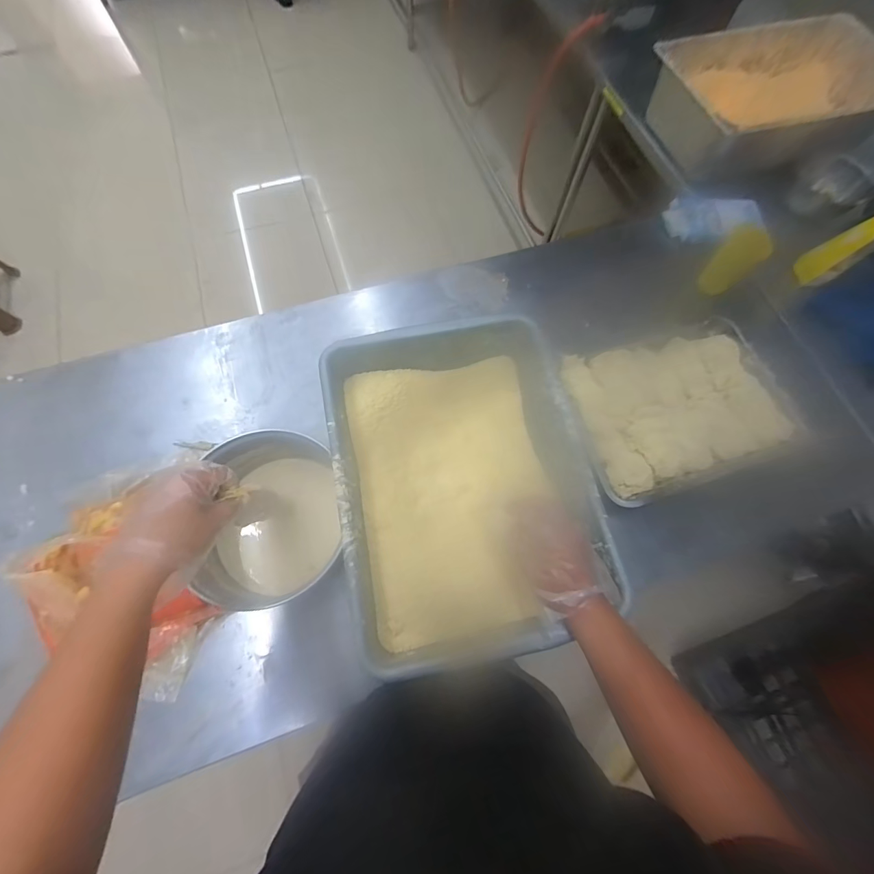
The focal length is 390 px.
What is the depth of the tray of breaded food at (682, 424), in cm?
68.8
